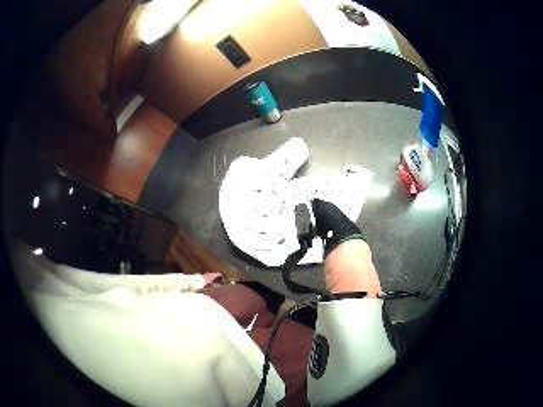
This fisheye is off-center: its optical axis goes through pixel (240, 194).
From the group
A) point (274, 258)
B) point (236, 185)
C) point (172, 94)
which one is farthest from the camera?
point (172, 94)

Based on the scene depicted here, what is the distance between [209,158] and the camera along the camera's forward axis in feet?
2.39

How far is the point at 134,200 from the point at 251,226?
2.805ft

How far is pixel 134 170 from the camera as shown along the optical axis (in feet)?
2.36

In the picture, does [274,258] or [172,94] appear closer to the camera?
[274,258]

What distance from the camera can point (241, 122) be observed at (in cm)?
66.7

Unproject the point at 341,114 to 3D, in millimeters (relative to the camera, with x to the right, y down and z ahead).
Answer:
(340, -272, 327)

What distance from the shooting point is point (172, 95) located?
1.938 ft

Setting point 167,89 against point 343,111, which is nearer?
point 343,111

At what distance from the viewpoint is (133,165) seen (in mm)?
705

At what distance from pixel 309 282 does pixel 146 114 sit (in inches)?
46.60

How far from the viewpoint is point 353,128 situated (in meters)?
0.29

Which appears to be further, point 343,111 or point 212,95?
point 212,95

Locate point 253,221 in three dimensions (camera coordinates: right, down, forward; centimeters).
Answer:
(3.4, 7.2, 34.8)

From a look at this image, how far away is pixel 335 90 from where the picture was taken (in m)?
0.32

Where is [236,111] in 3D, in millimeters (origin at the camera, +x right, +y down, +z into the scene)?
(-21, -423, 595)

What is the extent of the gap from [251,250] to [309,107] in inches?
21.97

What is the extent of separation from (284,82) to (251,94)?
13.3 cm

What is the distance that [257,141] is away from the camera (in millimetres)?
528

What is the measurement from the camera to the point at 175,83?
50.5cm

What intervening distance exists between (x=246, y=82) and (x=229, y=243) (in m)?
0.61

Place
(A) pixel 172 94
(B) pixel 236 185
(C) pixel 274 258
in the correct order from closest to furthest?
(C) pixel 274 258
(B) pixel 236 185
(A) pixel 172 94

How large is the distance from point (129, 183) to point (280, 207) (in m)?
0.93
